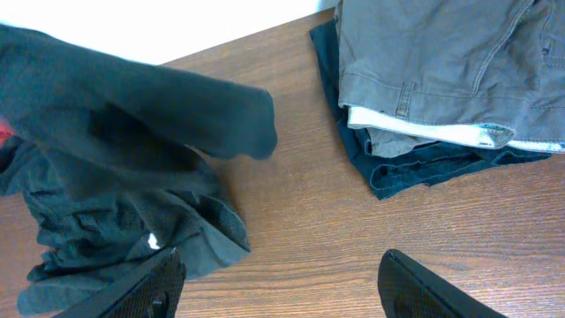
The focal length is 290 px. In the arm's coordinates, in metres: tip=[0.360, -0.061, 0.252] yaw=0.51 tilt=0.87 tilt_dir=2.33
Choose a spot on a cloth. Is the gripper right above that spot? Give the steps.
Cloth: at (438, 162)
Spot straight below the gripper: (343, 277)
Error right in the image ≈ 0.117 m
Error up in the image ≈ 0.121 m
Image right, in the arm's axes = (cos(yaw), sin(yaw)) = (cos(0.51), sin(0.51)) = (0.873, 0.488)
Image up, in the arm's axes = (-sin(yaw), cos(yaw)) = (-0.488, 0.873)
Move = error right × image right + error up × image up = 0.117 × (0.873, 0.488) + 0.121 × (-0.488, 0.873) = (0.043, 0.163) m
Goal = tip + move = (0.360, -0.061) + (0.043, 0.163) = (0.403, 0.102) m
Distance to move = √(0.043² + 0.163²) = 0.169 m
Lined up (within 0.02 m)? 0.169 ≥ 0.02, so no
